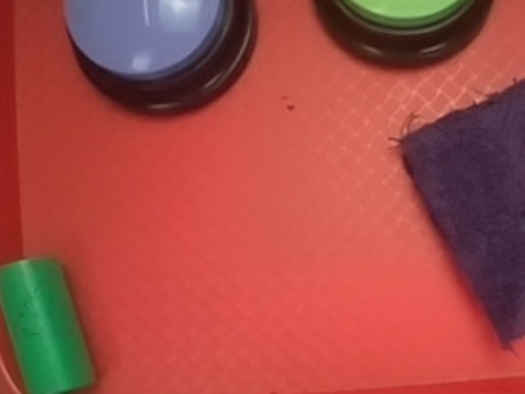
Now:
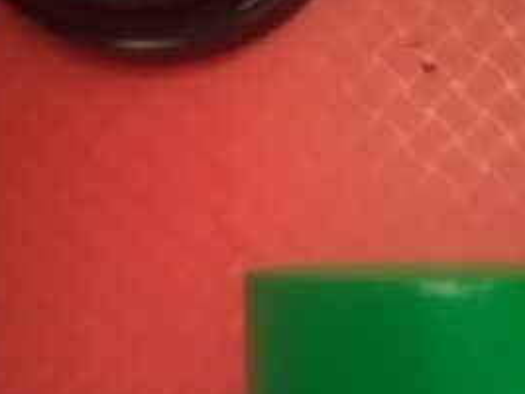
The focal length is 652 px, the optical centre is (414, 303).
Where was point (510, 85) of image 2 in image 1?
[328, 112]
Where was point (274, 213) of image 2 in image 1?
[223, 178]
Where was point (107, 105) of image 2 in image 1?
[146, 135]
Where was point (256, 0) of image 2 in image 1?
[209, 84]
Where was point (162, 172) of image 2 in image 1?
[172, 163]
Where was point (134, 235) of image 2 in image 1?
[160, 192]
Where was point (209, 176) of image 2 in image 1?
[193, 163]
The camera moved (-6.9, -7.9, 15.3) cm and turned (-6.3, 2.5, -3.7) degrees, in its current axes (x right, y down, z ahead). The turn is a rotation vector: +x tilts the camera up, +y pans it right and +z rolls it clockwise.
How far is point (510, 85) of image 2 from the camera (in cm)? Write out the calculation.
Same point in image 1: (328, 112)
Lens distortion: small
Corrected for the turn = (328, 112) rotated by (6.3, -2.5, 3.7) degrees = (310, 23)
Parallax in x = 310 - 510 = -200 px
Pixels from centre = 310 - 414 = -104 px
Depth = (focal length * move right - pixels from centre * move ahead) / parallax = (652 * (-6.9) - (-104) * 15.3) / (-200) = (-4498.8 - (-1591.2)) / (-200) = -2907.6 / (-200) = 14.5 cm
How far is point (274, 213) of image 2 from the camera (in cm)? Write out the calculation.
Same point in image 1: (223, 178)
Lens distortion: small
Corrected for the turn = (223, 178) rotated by (6.3, -2.5, 3.7) degrees = (197, 86)
Parallax in y = 86 - 213 = -127 px
Pixels from centre = 86 - 303 = -217 px
Depth = (focal length * move down - pixels from centre * move ahead) / parallax = (652 * (-7.9) - (-217) * 15.3) / (-127) = (-5150.8 - (-3320.1)) / (-127) = -1830.7 / (-127) = 14.4 cm
